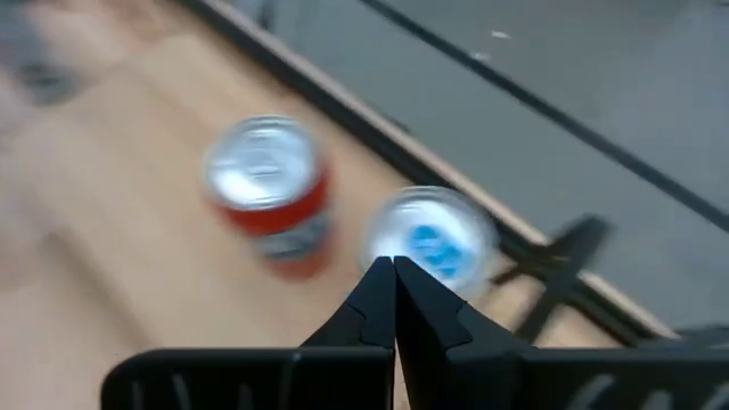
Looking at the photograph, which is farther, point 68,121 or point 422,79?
point 422,79

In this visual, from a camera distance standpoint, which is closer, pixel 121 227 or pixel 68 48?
pixel 121 227

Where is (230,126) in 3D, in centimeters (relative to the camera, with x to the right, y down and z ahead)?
(-12.1, -7.3, 33.7)

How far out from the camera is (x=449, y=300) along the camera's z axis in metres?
0.08

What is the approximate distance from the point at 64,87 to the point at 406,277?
1.570 feet

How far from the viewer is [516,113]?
58.83 inches

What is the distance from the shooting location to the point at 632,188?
1.37m

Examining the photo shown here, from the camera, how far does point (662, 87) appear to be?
1.60 m

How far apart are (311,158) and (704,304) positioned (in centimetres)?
156.4

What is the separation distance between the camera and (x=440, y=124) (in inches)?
57.28

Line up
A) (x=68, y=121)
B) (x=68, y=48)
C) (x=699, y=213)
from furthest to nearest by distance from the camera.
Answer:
1. (x=699, y=213)
2. (x=68, y=48)
3. (x=68, y=121)

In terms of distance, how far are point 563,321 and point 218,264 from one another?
288 millimetres

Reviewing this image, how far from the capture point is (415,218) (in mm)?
163

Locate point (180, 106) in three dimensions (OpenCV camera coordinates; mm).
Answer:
(-172, -95, 346)

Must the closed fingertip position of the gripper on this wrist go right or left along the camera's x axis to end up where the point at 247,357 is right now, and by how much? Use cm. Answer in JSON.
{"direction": "left", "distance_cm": 2.1}

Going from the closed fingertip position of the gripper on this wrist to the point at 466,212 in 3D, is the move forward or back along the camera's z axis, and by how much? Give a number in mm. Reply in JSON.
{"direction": "forward", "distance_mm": 56}

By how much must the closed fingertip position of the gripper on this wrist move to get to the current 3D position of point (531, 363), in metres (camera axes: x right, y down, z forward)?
(0.006, -0.003, -0.074)

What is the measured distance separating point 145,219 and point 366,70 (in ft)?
4.65

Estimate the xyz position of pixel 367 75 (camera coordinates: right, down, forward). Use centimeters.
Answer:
(1.9, -55.6, 155.6)

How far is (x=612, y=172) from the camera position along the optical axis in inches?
54.79

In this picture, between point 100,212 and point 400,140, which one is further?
point 400,140

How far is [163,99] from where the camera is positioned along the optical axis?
0.35 m

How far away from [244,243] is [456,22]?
68.91 inches

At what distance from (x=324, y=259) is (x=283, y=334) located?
61mm

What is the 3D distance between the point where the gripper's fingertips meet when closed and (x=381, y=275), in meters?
0.02

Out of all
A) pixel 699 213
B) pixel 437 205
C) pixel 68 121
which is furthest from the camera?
pixel 699 213

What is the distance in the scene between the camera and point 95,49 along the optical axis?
43.4 centimetres
